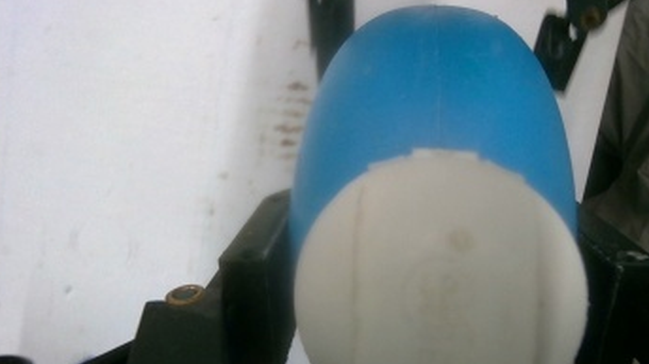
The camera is 0.327 meters above the tabletop.
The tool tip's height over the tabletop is 0.214 meters.
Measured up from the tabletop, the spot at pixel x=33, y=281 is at 0.000 meters.
